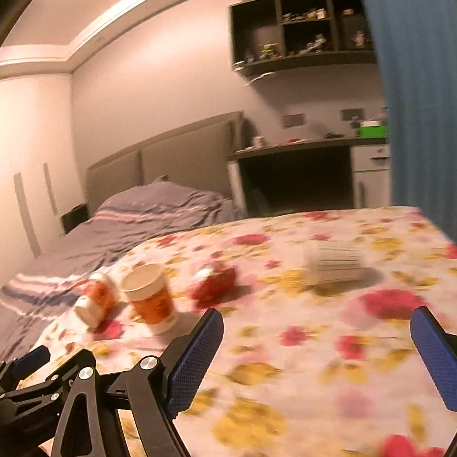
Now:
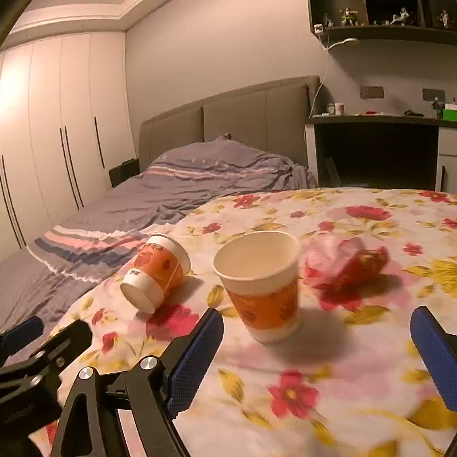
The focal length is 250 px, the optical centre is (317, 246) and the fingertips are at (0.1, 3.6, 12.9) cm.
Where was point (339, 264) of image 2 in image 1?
[201, 281]
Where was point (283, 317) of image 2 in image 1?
[160, 315]
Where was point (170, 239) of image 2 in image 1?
[104, 274]
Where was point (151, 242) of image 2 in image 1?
[91, 278]
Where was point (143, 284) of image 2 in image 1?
[88, 306]
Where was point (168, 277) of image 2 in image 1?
[104, 301]
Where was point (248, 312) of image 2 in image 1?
[140, 313]
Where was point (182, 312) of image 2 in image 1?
[114, 323]
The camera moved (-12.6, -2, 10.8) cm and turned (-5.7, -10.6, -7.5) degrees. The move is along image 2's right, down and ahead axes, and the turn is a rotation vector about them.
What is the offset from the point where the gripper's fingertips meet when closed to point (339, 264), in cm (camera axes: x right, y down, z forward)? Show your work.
Match in image 1: (201, 281)
Lens distortion: too large to triangulate
Depth by eye ≈ 24.0 cm
Right of the camera = (x - centre x) × depth / focal length = (339 - 317) × 24.0 / 250 = 2.1 cm
Down from the camera = (y - centre y) × depth / focal length = (264 - 246) × 24.0 / 250 = 1.7 cm
From the fingertips = (right, down, depth) - fingertips = (2.1, 1.7, 24.0) - (0.1, 3.6, 12.9) = (2.0, -1.9, 11.1) cm
Between the fingers? no
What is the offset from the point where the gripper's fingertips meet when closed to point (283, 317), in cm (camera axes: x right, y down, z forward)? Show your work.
Match in image 1: (160, 315)
Lens distortion: too large to triangulate
Depth by eye ≈ 19.1 cm
Right of the camera ≈ -2.6 cm
Down from the camera ≈ 5.6 cm
From the fingertips = (right, down, depth) - fingertips = (-2.6, 5.6, 19.1) - (0.1, 3.6, 12.9) = (-2.7, 2.0, 6.2) cm
Between the fingers? no
